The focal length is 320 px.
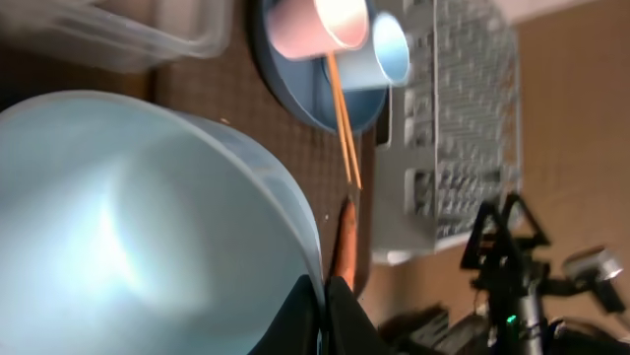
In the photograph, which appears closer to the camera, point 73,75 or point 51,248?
point 51,248

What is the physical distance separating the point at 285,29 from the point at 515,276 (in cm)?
34.0

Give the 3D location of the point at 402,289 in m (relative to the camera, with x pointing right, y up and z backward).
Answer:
(0.144, -0.189, -0.544)

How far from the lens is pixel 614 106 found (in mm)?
738

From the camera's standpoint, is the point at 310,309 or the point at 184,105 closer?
the point at 310,309

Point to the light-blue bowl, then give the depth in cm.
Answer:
(149,227), 13.6 cm

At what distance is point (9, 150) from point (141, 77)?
0.168 metres

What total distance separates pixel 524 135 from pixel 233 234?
0.945 meters

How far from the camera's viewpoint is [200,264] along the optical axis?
14.1 cm

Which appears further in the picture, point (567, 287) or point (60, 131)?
point (567, 287)

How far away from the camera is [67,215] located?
0.404 feet

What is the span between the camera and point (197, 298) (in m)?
0.142

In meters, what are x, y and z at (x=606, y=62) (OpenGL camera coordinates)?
(0.685, 0.274, -0.750)

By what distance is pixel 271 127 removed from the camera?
341 mm

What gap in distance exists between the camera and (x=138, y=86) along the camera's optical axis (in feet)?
0.808

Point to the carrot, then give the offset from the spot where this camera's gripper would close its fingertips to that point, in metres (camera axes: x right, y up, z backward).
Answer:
[345, 248], offset (0.036, -0.054, -0.308)

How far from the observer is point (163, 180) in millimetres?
129

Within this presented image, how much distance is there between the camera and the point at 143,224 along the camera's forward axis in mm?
136

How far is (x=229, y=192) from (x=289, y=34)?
23.6 centimetres
